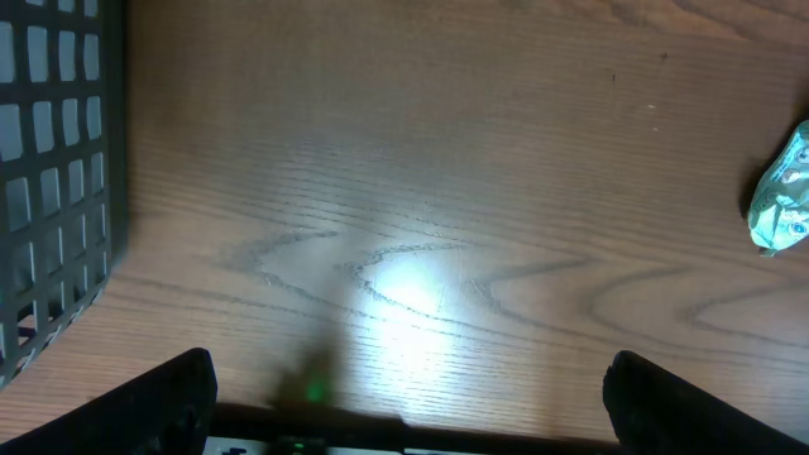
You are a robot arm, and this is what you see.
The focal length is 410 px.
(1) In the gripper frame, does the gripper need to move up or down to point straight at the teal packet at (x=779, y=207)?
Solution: down
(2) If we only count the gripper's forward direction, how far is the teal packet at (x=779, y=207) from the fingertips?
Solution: ~20.6 cm
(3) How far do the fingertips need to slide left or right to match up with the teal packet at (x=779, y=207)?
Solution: right 27.5 cm
